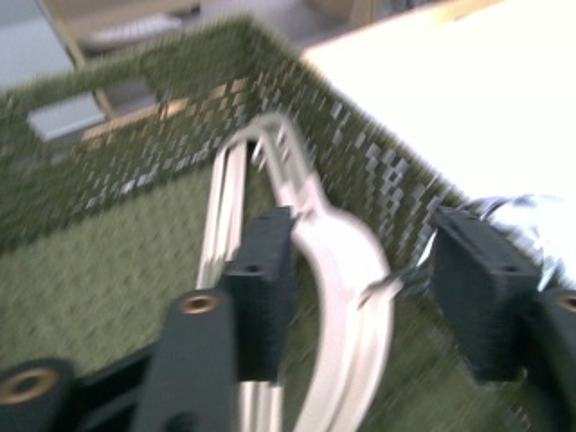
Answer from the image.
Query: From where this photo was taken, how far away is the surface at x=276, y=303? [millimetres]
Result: ~78 mm.
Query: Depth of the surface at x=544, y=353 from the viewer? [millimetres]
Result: ~60 mm.
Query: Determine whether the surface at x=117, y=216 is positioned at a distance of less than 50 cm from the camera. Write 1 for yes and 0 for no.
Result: 1
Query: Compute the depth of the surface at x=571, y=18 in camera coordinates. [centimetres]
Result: ~49.0 cm.
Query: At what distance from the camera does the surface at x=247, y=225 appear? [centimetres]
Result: ~31.9 cm.
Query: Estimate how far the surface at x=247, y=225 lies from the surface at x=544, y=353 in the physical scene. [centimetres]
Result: ~27.0 cm.
